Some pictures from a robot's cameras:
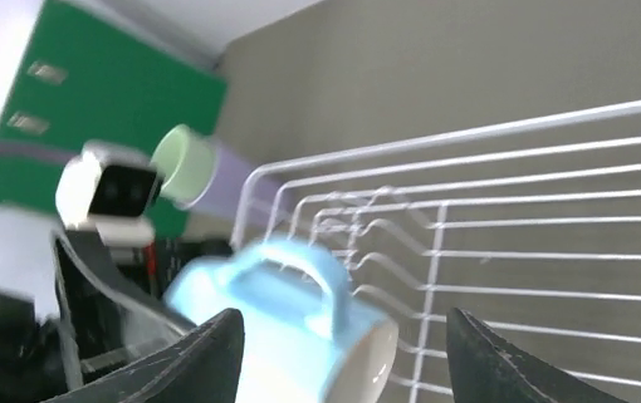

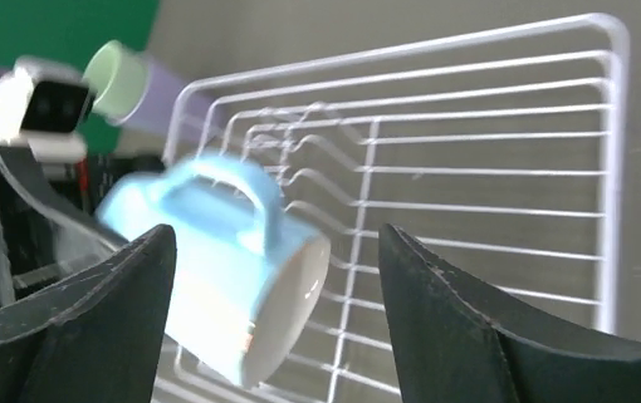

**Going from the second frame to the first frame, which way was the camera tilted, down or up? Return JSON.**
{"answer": "up"}

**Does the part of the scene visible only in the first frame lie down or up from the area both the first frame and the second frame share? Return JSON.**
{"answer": "up"}

